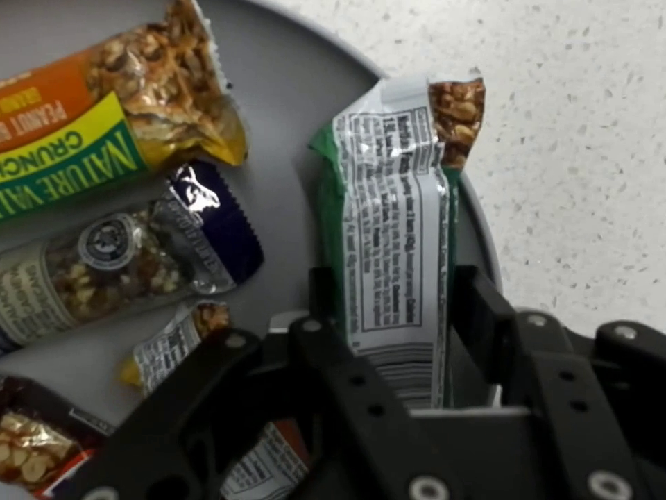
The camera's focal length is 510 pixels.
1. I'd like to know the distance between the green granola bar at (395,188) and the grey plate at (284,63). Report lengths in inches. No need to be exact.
Approx. 2 inches
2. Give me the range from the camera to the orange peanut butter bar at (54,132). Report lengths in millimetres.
Approx. 144 millimetres
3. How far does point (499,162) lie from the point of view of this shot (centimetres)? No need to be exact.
Approx. 19 centimetres
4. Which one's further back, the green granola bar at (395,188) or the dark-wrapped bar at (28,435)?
The dark-wrapped bar
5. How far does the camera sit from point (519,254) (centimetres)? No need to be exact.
Approx. 20 centimetres
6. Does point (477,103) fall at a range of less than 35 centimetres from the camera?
Yes
